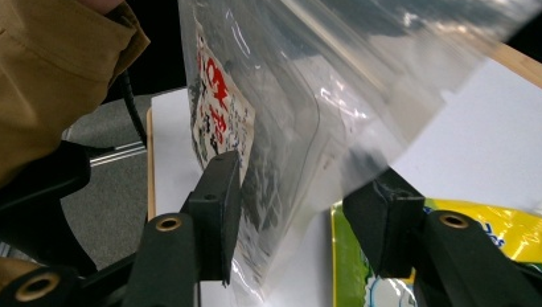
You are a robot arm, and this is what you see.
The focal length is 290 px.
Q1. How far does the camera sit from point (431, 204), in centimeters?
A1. 26.9

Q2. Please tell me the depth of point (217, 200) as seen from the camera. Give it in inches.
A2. 2.8

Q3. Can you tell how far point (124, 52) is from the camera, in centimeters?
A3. 29.0

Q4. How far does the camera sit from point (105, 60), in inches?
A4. 10.4

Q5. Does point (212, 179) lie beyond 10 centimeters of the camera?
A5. No

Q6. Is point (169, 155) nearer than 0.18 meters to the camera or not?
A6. No

